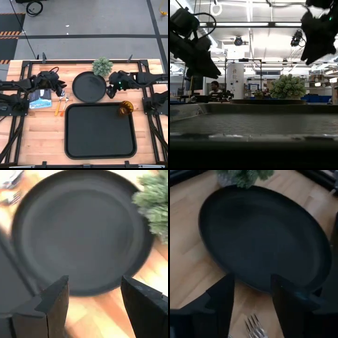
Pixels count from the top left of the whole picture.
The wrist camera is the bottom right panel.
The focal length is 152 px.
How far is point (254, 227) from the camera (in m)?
0.302
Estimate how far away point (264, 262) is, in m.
0.262
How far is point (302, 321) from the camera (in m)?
0.065
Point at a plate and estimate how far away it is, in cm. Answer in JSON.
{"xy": [263, 240], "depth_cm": 29.0}
